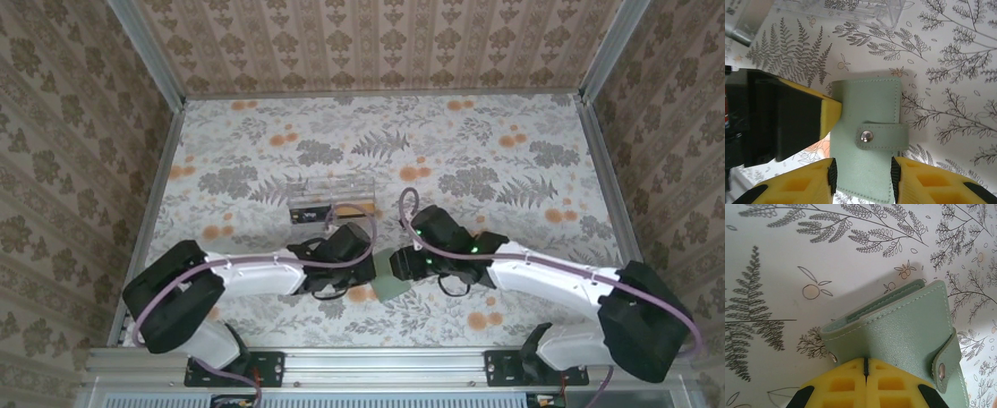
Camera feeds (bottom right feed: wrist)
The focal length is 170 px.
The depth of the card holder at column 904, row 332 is 92 mm.
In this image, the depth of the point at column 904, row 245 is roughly 110 mm.
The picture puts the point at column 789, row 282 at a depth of 80 mm.
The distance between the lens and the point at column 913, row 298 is 92 mm.
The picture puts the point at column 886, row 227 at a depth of 102 mm.
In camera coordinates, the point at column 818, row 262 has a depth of 85 mm.
